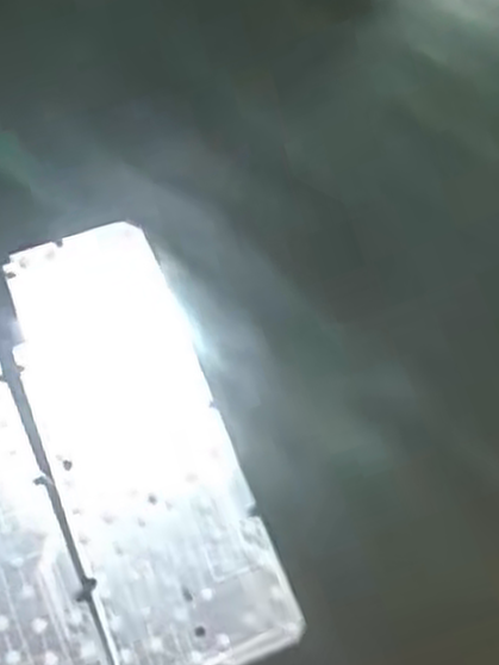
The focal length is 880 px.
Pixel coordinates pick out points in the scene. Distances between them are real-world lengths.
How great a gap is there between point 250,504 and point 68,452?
0.117 m

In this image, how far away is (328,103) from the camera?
76.3 cm

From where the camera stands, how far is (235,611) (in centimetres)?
55.1

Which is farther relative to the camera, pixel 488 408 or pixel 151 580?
pixel 488 408

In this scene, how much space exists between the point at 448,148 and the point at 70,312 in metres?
0.360

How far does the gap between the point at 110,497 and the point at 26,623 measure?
0.083 meters

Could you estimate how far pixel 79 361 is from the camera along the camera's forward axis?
59.6 centimetres

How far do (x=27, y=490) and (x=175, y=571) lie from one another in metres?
0.100

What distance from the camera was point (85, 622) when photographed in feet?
1.746

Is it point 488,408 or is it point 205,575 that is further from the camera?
point 488,408

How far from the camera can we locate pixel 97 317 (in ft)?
1.999

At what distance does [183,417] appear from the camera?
0.589 m

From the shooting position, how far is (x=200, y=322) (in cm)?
65.4

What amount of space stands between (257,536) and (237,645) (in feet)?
0.195

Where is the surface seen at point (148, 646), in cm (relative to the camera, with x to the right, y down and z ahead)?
(-6.0, 17.3, 53.6)

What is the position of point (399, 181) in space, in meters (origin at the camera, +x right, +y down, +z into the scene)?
(0.127, -0.130, 0.767)

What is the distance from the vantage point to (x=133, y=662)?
1.749 feet

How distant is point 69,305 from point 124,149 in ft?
0.508

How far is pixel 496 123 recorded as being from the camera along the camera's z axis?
0.757 meters

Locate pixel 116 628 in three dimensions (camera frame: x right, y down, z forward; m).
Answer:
(-0.078, 0.164, 0.536)
